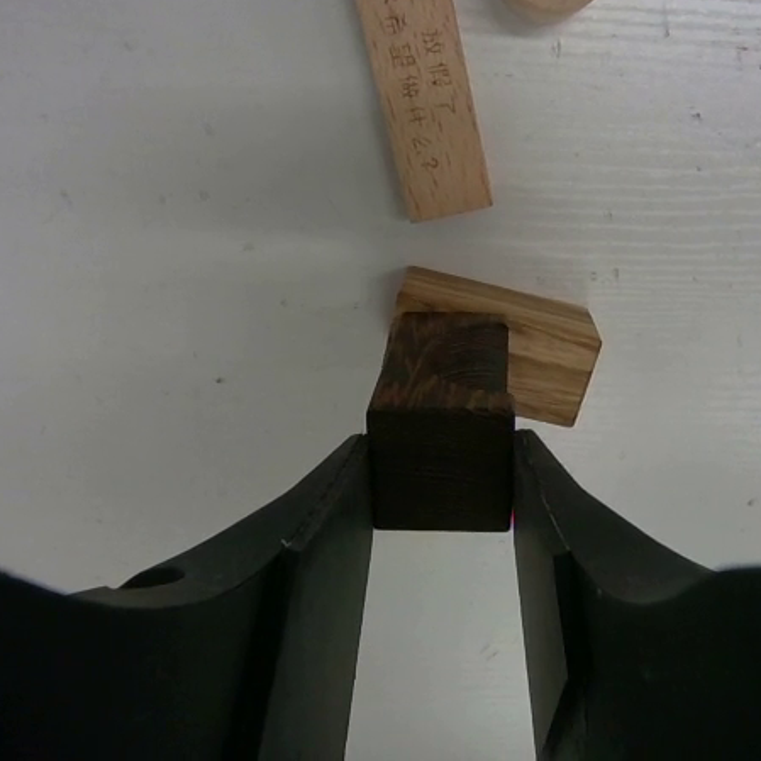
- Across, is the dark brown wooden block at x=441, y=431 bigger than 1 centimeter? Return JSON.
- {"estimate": true}
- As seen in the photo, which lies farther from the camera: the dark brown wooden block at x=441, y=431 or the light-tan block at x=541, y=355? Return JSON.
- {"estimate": "light-tan block"}
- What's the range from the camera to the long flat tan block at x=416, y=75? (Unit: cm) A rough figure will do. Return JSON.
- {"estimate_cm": 18}
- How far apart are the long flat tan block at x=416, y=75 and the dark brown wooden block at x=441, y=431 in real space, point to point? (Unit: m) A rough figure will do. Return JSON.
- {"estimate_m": 0.10}
